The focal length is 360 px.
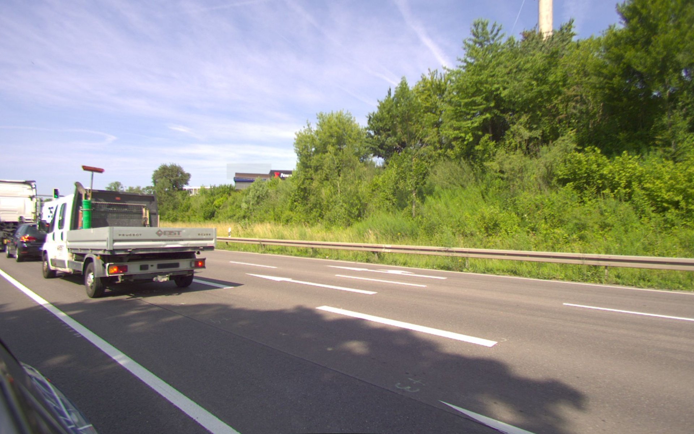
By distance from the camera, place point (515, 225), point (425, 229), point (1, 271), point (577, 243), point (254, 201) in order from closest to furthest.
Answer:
point (1, 271), point (577, 243), point (515, 225), point (425, 229), point (254, 201)

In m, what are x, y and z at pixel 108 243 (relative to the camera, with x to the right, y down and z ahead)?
(-4.12, 0.47, 6.37)

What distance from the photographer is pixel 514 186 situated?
1925 centimetres

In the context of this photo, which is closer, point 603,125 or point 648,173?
point 648,173

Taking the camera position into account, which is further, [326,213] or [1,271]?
[326,213]

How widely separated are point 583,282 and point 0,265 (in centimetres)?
1969

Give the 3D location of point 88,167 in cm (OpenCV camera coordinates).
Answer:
(-593, -109, 844)

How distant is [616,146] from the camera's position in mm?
20922

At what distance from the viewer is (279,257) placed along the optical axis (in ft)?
59.4

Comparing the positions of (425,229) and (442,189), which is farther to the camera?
(442,189)

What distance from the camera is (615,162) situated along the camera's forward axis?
55.0 ft

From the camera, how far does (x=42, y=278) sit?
983cm

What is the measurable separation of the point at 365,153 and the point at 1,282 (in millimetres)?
41055

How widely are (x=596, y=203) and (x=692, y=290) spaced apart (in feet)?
32.0

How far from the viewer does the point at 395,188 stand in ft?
90.8

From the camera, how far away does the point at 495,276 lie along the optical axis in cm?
1137

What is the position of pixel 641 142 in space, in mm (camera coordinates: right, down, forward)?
(16361, -3898, 19674)

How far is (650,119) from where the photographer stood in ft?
65.5

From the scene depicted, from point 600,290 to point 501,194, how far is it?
14.0m

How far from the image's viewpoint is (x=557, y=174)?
22.1m

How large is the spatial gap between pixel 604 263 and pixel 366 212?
841 inches

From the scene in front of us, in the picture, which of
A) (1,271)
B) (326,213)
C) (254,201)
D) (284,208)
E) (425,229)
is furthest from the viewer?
(254,201)

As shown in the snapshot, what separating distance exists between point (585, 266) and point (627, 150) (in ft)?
40.0
